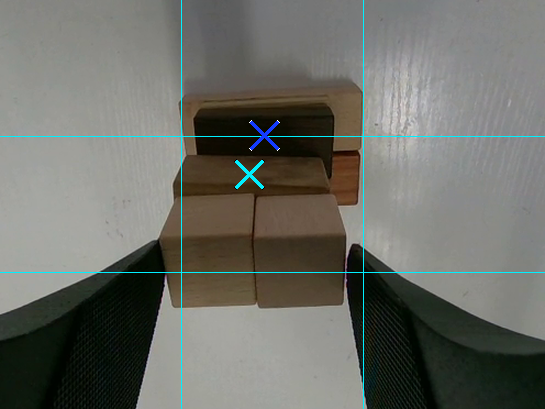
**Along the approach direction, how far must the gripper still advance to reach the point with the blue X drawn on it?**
55mm

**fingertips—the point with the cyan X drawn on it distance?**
32mm

